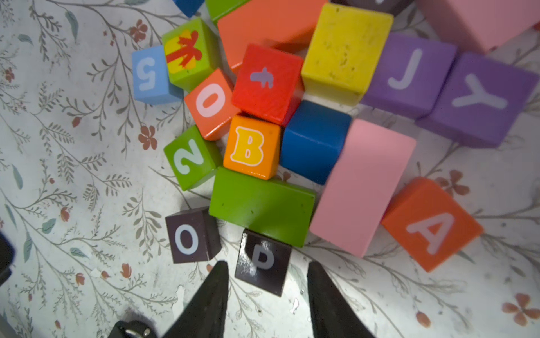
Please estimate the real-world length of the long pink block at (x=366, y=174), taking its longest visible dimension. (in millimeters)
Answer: ~60 mm
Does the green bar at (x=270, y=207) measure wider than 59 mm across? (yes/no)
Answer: no
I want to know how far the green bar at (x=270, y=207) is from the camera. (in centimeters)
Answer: ~10.8 cm
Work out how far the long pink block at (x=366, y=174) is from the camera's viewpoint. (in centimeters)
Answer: ~9.4 cm
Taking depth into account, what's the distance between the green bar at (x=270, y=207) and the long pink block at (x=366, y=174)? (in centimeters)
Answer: ~5.2 cm
